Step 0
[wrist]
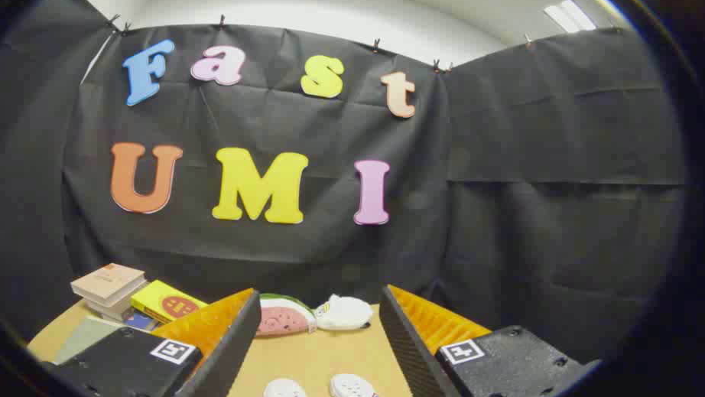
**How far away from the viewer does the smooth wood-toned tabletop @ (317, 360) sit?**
Close to 51 centimeters.

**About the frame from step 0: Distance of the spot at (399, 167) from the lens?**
The depth is 108 centimeters.

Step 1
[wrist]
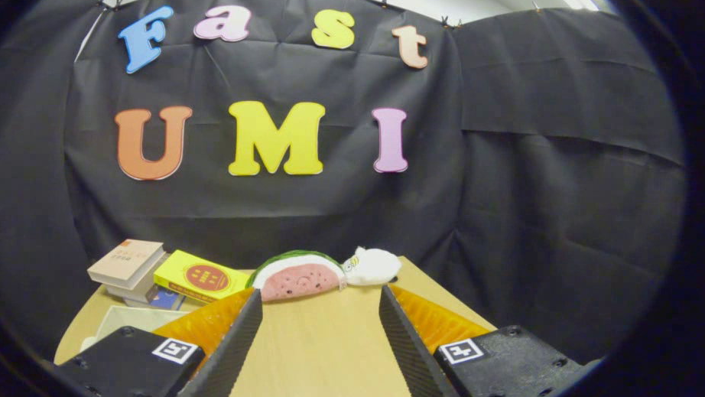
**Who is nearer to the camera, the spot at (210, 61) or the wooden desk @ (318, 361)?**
The wooden desk @ (318, 361), by the look of it.

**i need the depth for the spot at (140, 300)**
Estimated at 41 centimeters.

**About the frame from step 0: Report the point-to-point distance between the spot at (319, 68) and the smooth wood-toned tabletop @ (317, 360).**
I get 127 centimeters.

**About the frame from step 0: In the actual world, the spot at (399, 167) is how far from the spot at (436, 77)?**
Around 72 centimeters, point to point.

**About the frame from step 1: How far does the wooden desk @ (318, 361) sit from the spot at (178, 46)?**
approx 132 centimeters

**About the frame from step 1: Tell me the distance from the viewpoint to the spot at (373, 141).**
It's roughly 98 centimeters from the lens.

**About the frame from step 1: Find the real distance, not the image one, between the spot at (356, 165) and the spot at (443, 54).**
About 86 centimeters.

